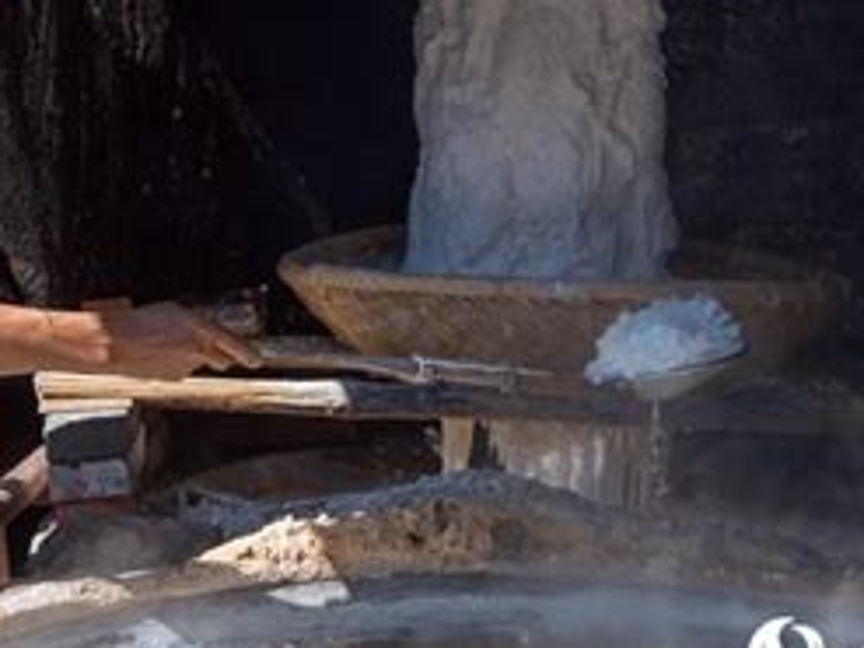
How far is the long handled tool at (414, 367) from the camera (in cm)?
239.6
